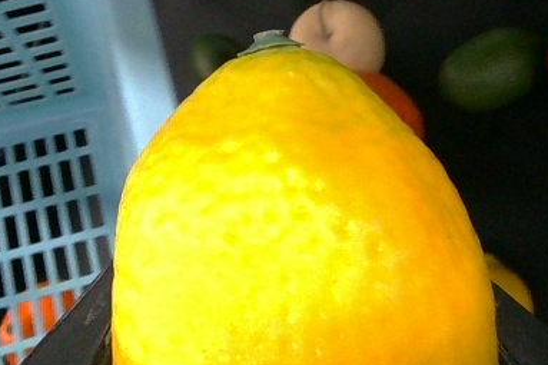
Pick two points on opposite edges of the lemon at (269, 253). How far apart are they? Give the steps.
Actual size ≈ 4.6 cm
Endpoints: (116, 253), (481, 253)
Size in the image = 481 - 116 = 365 px
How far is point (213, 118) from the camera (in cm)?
7.3
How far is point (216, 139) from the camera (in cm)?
7.0
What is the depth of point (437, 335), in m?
0.062
